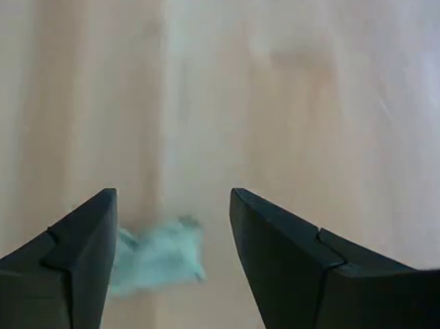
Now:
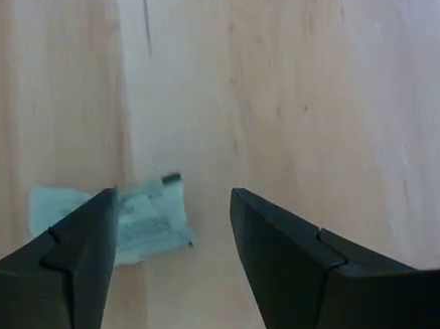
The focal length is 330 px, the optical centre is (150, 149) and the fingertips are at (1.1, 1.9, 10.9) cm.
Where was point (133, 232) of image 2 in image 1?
[152, 263]
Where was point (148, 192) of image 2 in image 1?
[169, 229]
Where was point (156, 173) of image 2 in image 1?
[178, 213]
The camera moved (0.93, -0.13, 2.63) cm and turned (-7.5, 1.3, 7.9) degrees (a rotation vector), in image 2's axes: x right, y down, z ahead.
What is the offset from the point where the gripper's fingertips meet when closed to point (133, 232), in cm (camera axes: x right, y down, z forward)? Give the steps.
Match in image 1: (152, 263)
Lens distortion: small
With the camera's turn undone = (152, 263) rotated by (7.5, -1.3, -7.9) degrees = (157, 216)
Parallax in x = 157 − 133 = 24 px
Pixels from centre = 157 − 150 = 7 px
Depth = (focal length × move right − pixels from centre × move ahead) / parallax = (330 × 0.93 − 7 × 2.63) / 24 = (306.9 − 18.41) / 24 = 288.49 / 24 = 12.0 cm
Right of the camera = (x − centre x) × depth / focal length = (133 − 150) × 12.0 / 330 = -0.6 cm
Down from the camera = (y − centre y) × depth / focal length = (232 − 149) × 12.0 / 330 = 3.0 cm
Offset = (right, down, depth) − fingertips = (-0.6, 3.0, 12.0) − (1.1, 1.9, 10.9) = (-1.7, 1.1, 1.1) cm
Between the fingers? maybe
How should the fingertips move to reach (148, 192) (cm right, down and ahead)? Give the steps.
Match in image 1: (169, 229)
Lens distortion: small
With the camera's turn undone = (169, 229) rotated by (7.5, -1.3, -7.9) degrees = (169, 182)
Parallax in x = 169 − 148 = 21 px
Pixels from centre = 169 − 150 = 19 px
Depth = (focal length × move right − pixels from centre × move ahead) / parallax = (330 × 0.93 − 19 × 2.63) / 21 = (306.9 − 49.97) / 21 = 256.93 / 21 = 12.2 cm
Right of the camera = (x − centre x) × depth / focal length = (148 − 150) × 12.2 / 330 = -0.1 cm
Down from the camera = (y − centre y) × depth / focal length = (192 − 149) × 12.2 / 330 = 1.6 cm
Offset = (right, down, depth) − fingertips = (-0.1, 1.6, 12.2) − (1.1, 1.9, 10.9) = (-1.2, -0.3, 1.3) cm
Between the fingers? maybe
